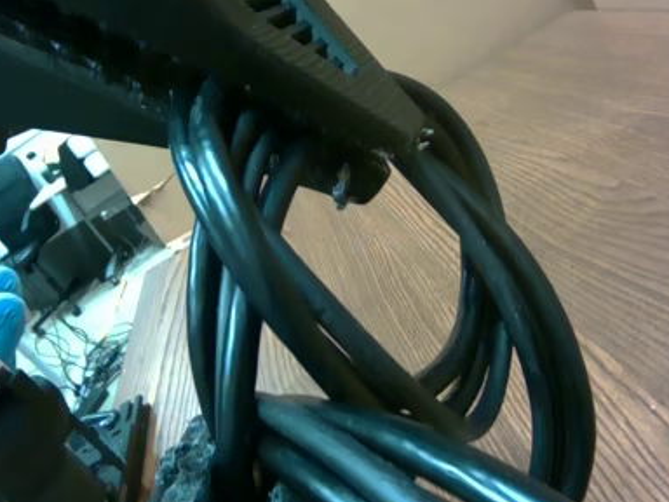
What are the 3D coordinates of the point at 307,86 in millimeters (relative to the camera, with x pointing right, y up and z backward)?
(-4, 26, -90)

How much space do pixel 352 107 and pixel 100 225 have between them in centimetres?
374.9

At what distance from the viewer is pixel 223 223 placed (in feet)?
0.259

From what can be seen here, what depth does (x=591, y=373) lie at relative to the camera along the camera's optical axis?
0.367 metres

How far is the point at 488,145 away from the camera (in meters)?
0.680

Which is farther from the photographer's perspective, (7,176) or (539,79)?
(7,176)

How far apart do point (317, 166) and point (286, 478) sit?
2.04 inches

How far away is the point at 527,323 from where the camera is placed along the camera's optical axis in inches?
4.18

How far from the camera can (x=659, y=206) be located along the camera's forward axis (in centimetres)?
46.0

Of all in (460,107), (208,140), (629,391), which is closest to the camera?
(208,140)

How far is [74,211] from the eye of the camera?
11.320 feet

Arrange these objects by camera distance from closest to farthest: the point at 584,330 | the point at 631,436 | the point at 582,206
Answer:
1. the point at 631,436
2. the point at 584,330
3. the point at 582,206

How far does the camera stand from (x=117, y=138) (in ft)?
0.316

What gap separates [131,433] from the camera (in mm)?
511

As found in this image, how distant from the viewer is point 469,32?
2.957 feet

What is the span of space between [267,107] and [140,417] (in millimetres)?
519

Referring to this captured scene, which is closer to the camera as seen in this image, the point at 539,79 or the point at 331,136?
the point at 331,136

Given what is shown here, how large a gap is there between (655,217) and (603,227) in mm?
35

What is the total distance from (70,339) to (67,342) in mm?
28

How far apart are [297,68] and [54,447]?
15.70 inches

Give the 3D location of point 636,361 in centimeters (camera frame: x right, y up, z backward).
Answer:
(17.7, -6.5, -35.9)

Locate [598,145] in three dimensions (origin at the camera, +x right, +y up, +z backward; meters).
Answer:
(0.247, 0.100, -0.567)
